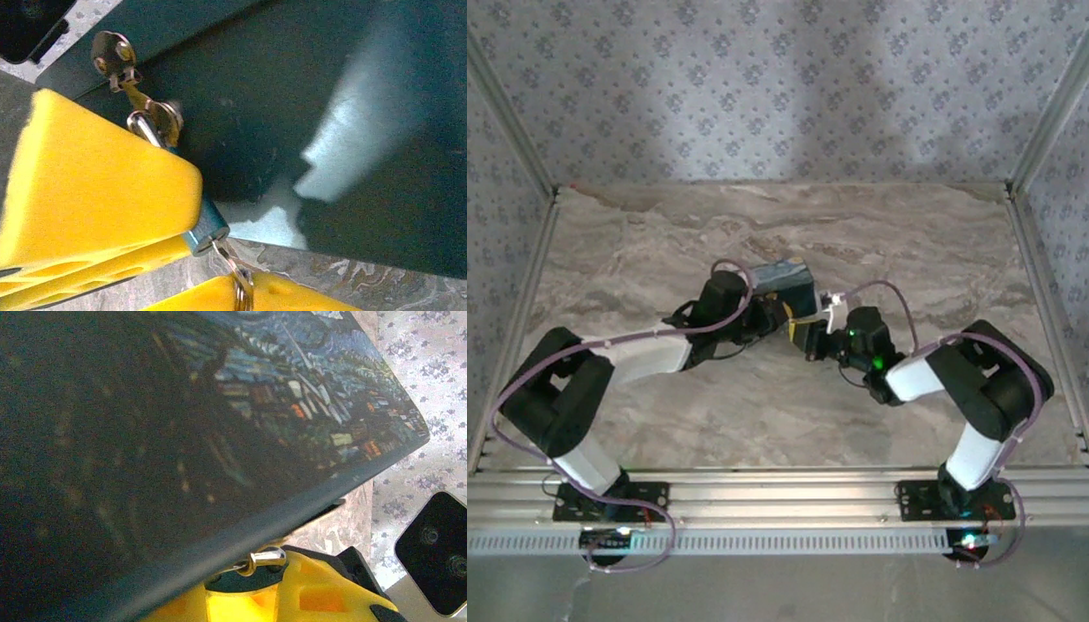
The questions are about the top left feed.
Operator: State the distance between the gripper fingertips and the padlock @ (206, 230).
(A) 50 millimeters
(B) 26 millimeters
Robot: (B)
